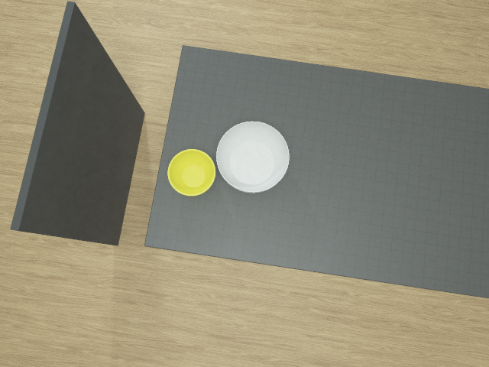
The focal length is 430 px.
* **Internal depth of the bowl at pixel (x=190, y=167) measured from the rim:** 48 millimeters
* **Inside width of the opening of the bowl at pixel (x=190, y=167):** 113 millimeters
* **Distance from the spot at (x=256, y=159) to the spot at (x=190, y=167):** 177 millimeters
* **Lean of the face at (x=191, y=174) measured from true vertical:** 90°
